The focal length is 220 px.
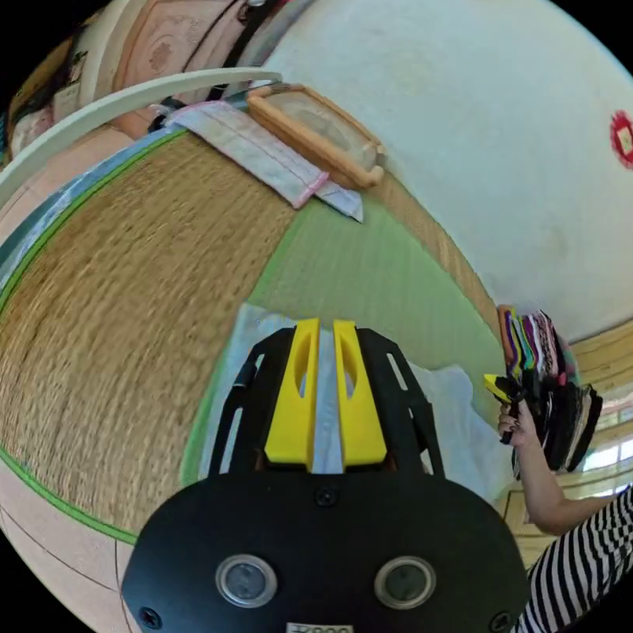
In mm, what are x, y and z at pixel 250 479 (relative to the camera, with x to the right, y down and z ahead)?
(-19, 43, 48)

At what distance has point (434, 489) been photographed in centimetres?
4.2

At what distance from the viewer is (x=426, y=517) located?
0.117 feet

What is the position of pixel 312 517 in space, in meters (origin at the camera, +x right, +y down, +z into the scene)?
(-0.002, 0.048, 0.039)

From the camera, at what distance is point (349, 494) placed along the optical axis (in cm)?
4.4

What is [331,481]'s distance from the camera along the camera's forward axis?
4.8cm

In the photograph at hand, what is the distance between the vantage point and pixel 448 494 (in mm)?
40

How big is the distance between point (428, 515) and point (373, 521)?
0.57 inches

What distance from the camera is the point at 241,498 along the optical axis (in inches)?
1.69

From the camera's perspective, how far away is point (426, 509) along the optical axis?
0.038 m

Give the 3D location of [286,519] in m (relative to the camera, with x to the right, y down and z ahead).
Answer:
(-0.008, 0.048, 0.039)

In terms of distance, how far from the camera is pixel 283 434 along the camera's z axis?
0.066 m

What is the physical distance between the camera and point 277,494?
4.4 centimetres
